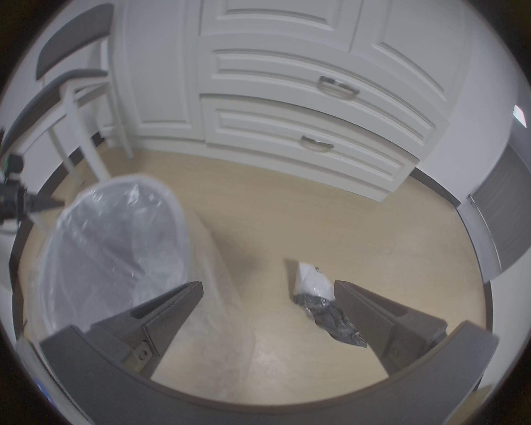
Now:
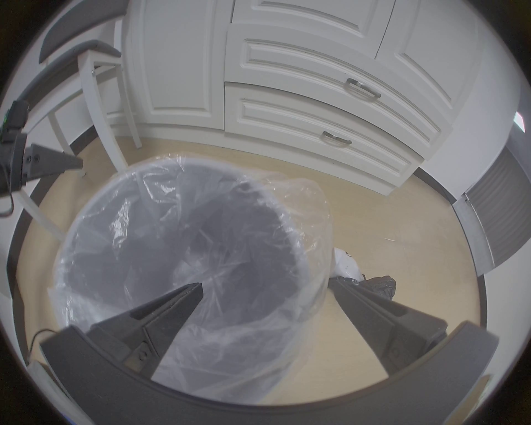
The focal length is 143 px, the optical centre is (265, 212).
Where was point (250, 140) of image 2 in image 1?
[231, 149]
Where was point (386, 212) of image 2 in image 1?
[379, 219]
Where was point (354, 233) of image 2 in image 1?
[337, 245]
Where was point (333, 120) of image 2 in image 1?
[311, 123]
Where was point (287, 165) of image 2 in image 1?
[269, 173]
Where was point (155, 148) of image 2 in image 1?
[145, 159]
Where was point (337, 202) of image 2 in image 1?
[321, 210]
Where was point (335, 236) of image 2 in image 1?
[313, 248]
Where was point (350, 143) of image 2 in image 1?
[332, 146]
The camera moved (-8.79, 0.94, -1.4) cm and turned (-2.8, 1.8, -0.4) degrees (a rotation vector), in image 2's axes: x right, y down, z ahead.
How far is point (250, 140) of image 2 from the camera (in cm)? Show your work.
In image 1: (231, 149)
Lens distortion: too large to triangulate
Estimated depth ≈ 51.3 cm
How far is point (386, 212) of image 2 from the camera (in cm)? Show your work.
In image 1: (379, 219)
Lens distortion: too large to triangulate
Estimated depth ≈ 52.1 cm
